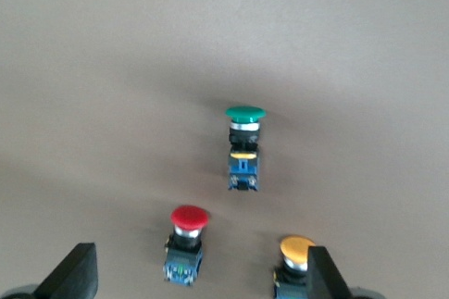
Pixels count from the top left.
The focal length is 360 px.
Prompt: What width must the gripper clear to close on the red button located at (188, 218)?
Response: 4 cm

